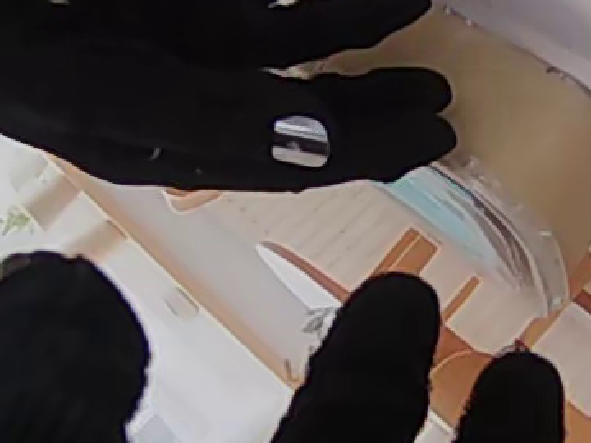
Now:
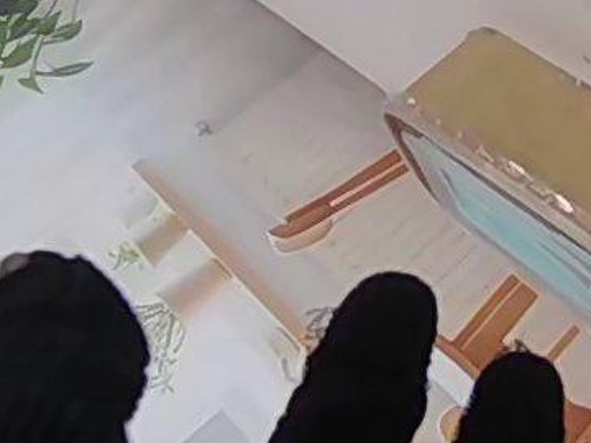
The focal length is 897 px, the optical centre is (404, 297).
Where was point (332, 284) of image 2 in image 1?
[234, 244]
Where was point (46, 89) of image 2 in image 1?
out of view
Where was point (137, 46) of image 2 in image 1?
hidden
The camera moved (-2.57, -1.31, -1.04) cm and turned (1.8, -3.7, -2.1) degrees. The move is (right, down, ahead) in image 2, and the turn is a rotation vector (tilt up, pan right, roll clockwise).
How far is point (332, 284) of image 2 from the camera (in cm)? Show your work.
Match in image 1: (234, 244)
Lens distortion: small
Corrected for the turn = (234, 244) rotated by (-1.8, 3.7, 2.1) degrees = (295, 268)
Parallax in x = 295 - 332 = -37 px
Pixels from centre = 295 - 404 = -109 px
Depth = (focal length · move right - pixels from centre · move ahead) / parallax = (897 · (-2.57) - (-109) · (-1.04)) / (-37) = (-2305.29 - 113.36) / (-37) = -2418.65 / (-37) = 65.4 cm
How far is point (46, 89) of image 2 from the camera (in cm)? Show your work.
Match in image 1: out of view, so can't triangulate
Depth by eye ≈ 78.0 cm
